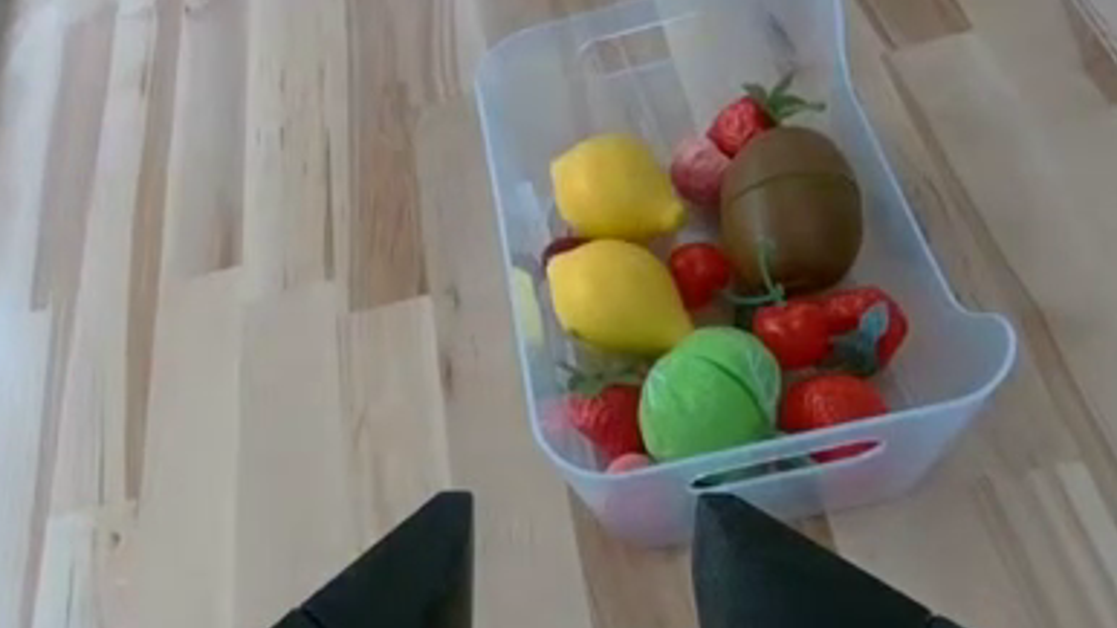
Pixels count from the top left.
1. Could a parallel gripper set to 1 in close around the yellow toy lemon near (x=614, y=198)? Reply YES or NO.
NO
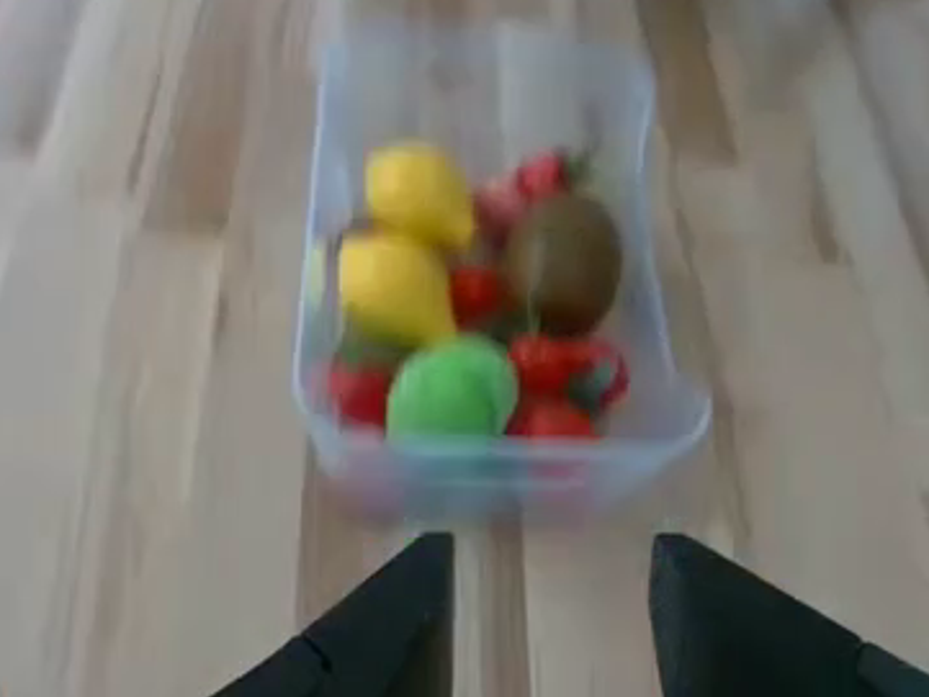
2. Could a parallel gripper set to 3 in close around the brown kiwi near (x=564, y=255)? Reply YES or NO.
YES
